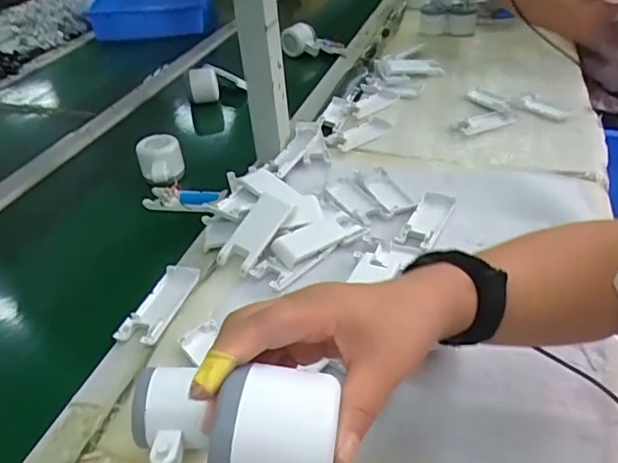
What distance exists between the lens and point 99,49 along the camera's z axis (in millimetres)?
1130

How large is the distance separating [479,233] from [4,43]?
1066 mm

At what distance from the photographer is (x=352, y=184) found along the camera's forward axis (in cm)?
67.3

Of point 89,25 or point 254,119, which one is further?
point 89,25

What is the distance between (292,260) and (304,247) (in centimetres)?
1.9

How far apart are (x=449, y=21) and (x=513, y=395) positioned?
0.780 m

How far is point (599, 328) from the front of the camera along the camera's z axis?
37.7cm

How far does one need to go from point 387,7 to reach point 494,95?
568 millimetres

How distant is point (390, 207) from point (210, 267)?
8.62 inches

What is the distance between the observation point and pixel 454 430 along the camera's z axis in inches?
16.40

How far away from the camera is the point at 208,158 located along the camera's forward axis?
38.14 inches

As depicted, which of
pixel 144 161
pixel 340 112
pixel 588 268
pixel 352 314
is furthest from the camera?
pixel 340 112

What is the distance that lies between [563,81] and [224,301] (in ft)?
2.308

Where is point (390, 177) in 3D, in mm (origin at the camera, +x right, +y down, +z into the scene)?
(103, -68, 685)

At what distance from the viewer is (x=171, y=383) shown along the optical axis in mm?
404

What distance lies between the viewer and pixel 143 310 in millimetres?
530

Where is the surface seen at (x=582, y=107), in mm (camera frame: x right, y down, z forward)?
(408, -185, 809)

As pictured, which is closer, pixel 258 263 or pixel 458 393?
pixel 458 393

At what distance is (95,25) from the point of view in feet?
3.681

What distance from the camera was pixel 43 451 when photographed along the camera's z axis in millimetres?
425

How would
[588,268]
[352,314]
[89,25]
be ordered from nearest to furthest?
[352,314] → [588,268] → [89,25]

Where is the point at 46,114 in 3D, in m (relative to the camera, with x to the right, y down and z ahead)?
(-0.437, -0.195, 0.902)

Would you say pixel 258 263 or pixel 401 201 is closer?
pixel 258 263
